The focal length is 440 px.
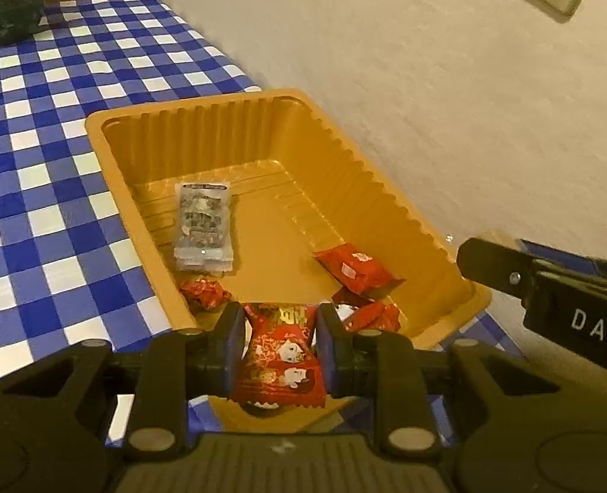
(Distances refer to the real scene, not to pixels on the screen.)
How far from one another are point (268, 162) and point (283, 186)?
3.4 cm

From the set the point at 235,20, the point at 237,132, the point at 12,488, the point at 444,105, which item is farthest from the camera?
the point at 235,20

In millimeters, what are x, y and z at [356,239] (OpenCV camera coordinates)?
(46, -6, 387)

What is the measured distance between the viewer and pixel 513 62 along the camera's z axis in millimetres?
296

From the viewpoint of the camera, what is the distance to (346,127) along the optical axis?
451 mm

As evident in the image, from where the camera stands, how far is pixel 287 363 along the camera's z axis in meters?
0.132

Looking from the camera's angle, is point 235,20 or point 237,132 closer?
point 237,132

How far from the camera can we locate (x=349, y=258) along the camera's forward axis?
342mm

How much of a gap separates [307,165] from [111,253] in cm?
19.8

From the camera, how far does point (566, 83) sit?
0.886ft

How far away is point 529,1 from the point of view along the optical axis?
26.4 centimetres

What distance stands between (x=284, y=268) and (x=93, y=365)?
277 mm

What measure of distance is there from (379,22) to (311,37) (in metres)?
0.095

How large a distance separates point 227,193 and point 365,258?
0.123 metres

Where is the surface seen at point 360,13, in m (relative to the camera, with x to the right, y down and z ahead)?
(0.058, -0.224, 0.386)

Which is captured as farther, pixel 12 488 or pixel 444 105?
pixel 444 105

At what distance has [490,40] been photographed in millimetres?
303

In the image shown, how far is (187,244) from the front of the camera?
1.031 ft

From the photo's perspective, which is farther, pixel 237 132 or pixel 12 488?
pixel 237 132

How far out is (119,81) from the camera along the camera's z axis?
456mm

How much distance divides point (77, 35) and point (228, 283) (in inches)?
17.02

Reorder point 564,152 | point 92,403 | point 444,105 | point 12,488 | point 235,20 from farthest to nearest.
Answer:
point 235,20
point 444,105
point 564,152
point 92,403
point 12,488

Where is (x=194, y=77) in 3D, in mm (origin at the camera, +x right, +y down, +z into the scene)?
(-132, -206, 503)
